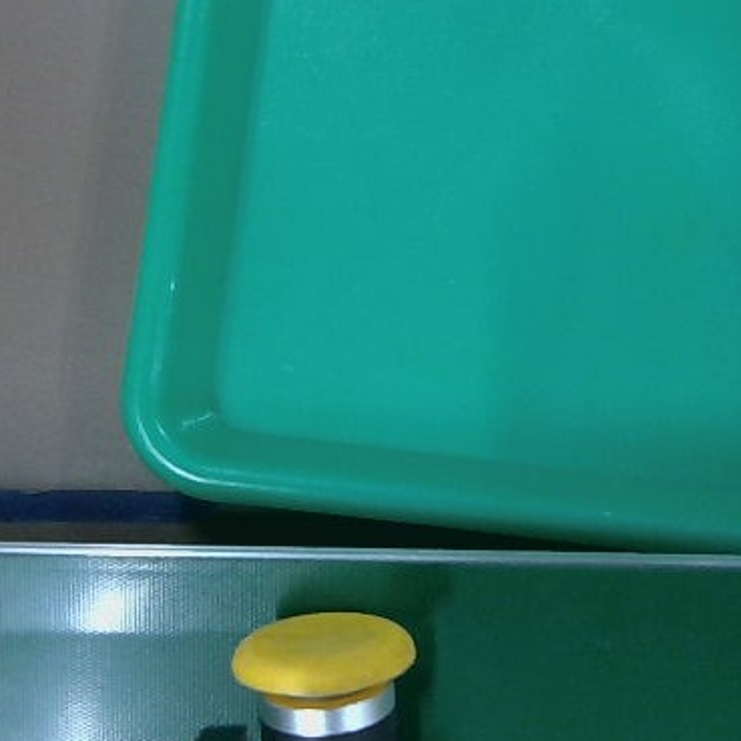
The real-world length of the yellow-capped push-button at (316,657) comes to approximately 0.038 m.
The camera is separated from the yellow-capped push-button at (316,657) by 0.195 m.
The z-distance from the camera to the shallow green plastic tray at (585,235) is 0.292 m.
